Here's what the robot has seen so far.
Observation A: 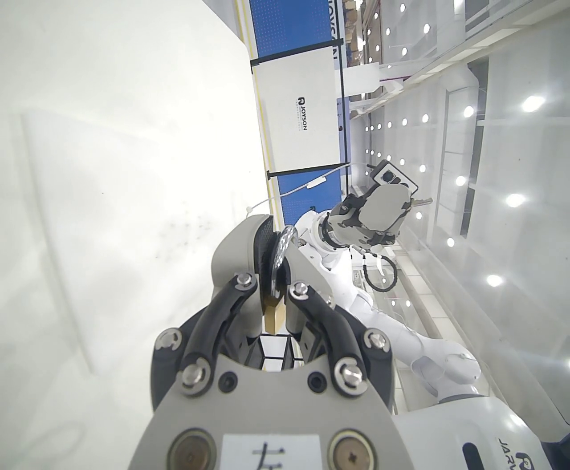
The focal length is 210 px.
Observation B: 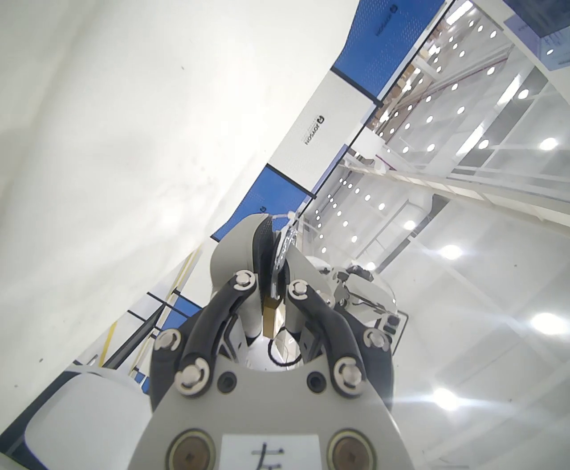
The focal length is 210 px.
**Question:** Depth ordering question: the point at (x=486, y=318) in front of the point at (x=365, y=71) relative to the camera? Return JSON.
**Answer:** {"answer": false}

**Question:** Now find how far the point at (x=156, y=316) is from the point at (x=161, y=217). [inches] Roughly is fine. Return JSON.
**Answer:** {"answer_in": 94}

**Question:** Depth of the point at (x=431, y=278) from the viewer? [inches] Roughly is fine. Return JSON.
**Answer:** {"answer_in": 295}

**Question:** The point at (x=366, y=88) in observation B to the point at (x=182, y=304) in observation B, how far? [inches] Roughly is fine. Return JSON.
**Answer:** {"answer_in": 201}

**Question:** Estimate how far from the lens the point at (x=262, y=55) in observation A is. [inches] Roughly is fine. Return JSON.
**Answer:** {"answer_in": 103}

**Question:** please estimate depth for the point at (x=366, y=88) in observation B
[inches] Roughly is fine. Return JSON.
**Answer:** {"answer_in": 104}

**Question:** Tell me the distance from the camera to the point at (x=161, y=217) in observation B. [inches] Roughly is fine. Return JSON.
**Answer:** {"answer_in": 8}

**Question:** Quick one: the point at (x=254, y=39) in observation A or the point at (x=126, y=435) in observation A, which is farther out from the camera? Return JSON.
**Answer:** {"answer": "point at (x=254, y=39) in observation A"}

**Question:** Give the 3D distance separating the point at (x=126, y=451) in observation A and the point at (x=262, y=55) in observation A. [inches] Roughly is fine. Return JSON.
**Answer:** {"answer_in": 138}

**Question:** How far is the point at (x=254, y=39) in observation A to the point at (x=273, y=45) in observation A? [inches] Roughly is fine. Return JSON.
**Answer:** {"answer_in": 10}

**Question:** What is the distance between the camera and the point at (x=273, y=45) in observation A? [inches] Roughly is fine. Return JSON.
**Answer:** {"answer_in": 101}

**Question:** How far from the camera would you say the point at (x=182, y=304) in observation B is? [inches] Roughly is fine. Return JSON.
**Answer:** {"answer_in": 184}

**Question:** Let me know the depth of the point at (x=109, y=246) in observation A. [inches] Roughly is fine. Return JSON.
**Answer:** {"answer_in": 7}

